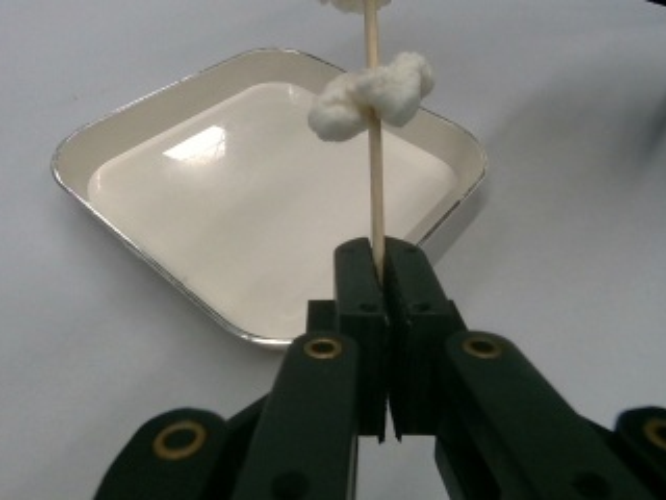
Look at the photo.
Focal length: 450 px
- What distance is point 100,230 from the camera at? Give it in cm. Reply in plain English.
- Measured from the camera, point 100,230 is 18.6 cm away.
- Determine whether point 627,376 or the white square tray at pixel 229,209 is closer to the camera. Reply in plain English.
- Of the two, point 627,376 and the white square tray at pixel 229,209, the one nearest the camera is point 627,376.
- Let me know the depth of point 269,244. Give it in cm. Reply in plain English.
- The depth of point 269,244 is 18.7 cm.
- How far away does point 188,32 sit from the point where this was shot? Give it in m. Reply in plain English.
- The camera is separated from point 188,32 by 0.303 m.
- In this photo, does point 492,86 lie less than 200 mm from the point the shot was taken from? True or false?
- False.
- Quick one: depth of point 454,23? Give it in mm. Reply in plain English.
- Point 454,23 lies at roughly 346 mm from the camera.
